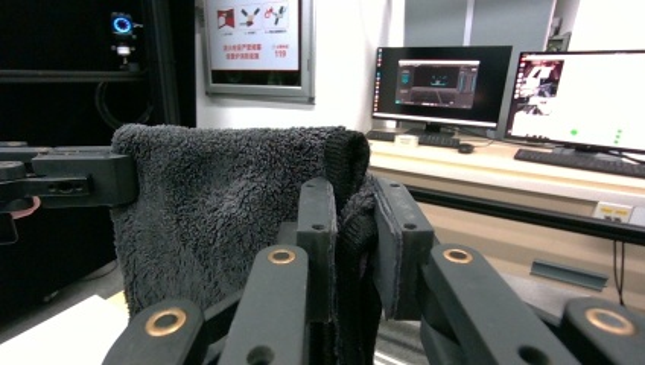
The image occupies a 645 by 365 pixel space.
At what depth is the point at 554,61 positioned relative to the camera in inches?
50.30

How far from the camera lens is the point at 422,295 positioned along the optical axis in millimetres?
76

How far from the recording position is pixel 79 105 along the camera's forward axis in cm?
130.4

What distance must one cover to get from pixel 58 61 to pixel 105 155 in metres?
1.423

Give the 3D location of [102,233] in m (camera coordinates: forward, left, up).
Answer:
(1.552, 1.036, -0.243)

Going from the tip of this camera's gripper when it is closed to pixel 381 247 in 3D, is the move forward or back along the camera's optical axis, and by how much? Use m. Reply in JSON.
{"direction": "back", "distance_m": 0.023}

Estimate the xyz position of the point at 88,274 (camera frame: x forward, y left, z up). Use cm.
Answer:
(153.8, 109.2, -43.4)

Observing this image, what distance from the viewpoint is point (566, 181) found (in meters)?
1.080

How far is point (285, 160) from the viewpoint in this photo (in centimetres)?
12.3

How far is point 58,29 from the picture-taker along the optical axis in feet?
3.882

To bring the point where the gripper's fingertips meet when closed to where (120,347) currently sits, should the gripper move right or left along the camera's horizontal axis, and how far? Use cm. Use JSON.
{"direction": "left", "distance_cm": 3.8}

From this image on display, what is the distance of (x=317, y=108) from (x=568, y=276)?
1138mm

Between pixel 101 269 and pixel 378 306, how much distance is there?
192.5 cm

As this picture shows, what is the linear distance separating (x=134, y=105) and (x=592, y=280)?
193.5 centimetres

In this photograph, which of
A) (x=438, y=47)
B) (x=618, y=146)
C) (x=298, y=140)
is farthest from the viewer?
(x=438, y=47)

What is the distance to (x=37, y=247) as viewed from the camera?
1.328m

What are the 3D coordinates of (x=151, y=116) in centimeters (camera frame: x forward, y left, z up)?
(150.3, 77.8, 30.0)

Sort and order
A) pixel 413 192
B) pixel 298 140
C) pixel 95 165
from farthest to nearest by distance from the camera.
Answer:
pixel 413 192
pixel 95 165
pixel 298 140

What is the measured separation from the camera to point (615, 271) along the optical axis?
1073mm

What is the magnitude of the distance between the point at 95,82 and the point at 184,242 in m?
1.516

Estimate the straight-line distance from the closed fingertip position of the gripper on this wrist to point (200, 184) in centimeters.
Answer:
7.5

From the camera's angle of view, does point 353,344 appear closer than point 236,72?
Yes

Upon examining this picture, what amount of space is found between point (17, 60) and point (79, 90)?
20.5 cm

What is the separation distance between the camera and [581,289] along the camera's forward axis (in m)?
1.147

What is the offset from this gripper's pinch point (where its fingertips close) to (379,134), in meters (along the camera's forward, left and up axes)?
(1.487, -0.270, 0.236)

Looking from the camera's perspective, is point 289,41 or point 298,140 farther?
point 289,41
